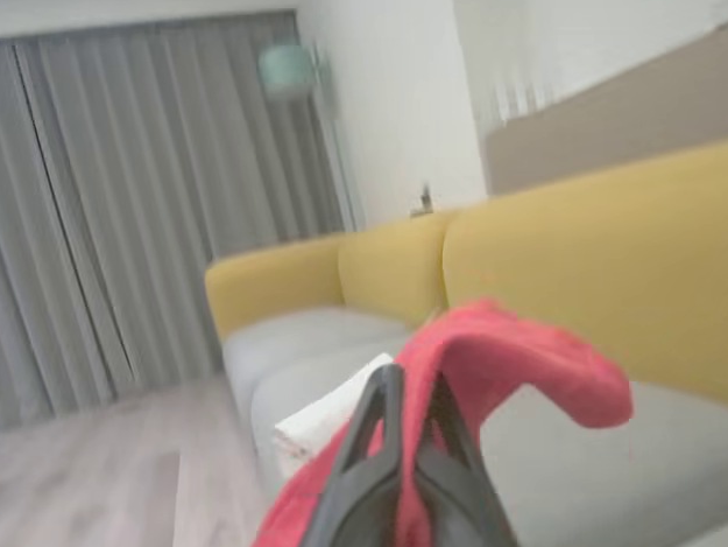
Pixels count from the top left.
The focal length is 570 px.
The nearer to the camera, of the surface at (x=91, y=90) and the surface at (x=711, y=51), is the surface at (x=711, y=51).
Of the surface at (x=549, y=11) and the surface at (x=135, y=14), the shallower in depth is the surface at (x=549, y=11).
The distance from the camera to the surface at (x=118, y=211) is 3.44 metres.
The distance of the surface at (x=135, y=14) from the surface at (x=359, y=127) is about 1.45 metres.
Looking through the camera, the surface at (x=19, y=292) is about 3.28 metres away.
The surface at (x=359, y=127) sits 3.06 metres from the camera.
